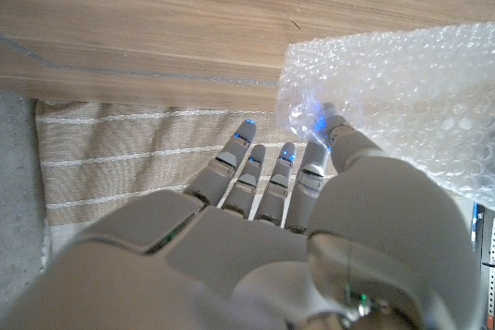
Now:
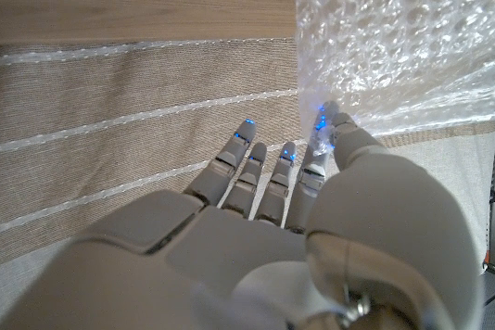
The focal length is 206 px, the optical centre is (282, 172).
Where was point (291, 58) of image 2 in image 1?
hidden
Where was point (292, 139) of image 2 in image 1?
hidden
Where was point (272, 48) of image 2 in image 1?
hidden
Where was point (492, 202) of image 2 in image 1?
out of view
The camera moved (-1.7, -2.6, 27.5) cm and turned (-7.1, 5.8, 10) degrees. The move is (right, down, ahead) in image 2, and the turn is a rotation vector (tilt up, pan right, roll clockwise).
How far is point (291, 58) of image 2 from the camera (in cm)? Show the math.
Same point in image 1: hidden, so can't triangulate
Depth ≈ 45.9 cm
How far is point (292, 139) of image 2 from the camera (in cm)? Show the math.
Same point in image 1: hidden, so can't triangulate
Depth ≈ 48.9 cm
